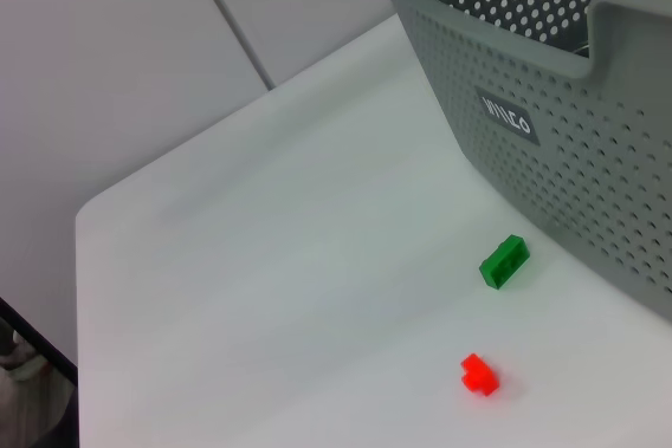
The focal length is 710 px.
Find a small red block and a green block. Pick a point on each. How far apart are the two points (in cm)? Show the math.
Small red block: at (479, 378), depth ≈ 36.7 cm
Green block: at (511, 254), depth ≈ 42.4 cm
Difference across the image ≈ 6.6 cm
Depth difference = 42.4 - 36.7 = 5.7 cm
Total distance = √(difference across the image² + depth difference²) = √(6.6² + 5.7²) = 8.7 cm
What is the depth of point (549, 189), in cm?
37.5
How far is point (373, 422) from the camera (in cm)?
39.2
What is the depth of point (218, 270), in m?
0.57
